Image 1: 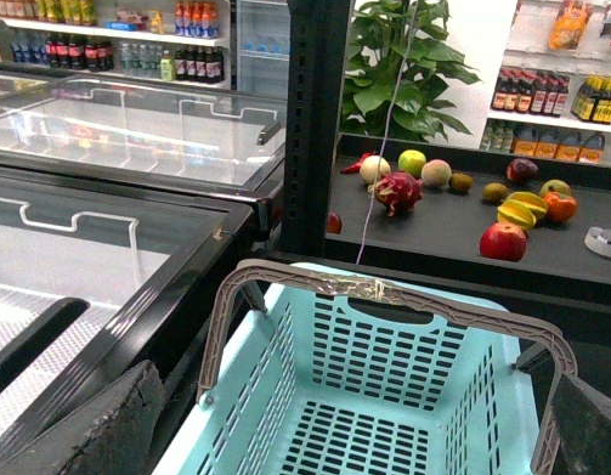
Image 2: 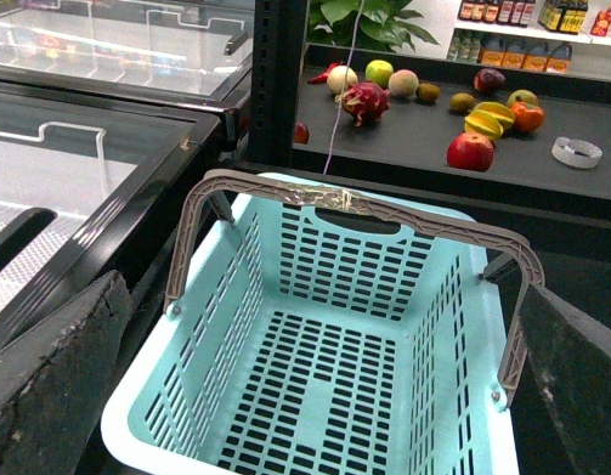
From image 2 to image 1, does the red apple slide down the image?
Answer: Yes
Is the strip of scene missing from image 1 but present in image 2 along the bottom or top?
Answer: Bottom
